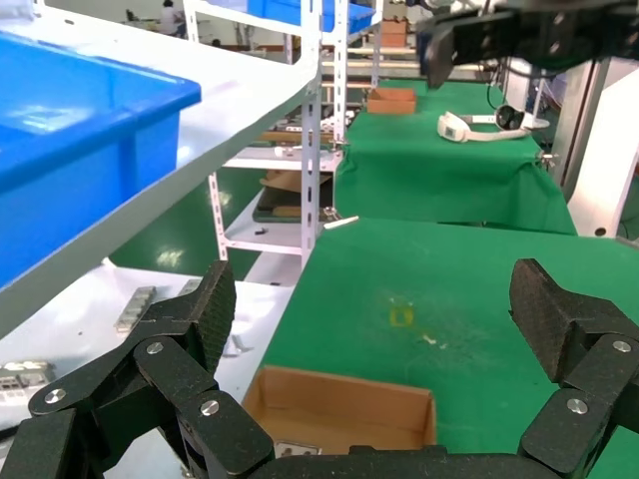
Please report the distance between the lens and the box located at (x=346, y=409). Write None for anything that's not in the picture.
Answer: It's 0.442 m away.
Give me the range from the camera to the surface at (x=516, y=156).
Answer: It's roughly 1.209 m from the lens.
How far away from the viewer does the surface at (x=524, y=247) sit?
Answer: Estimated at 0.733 m.
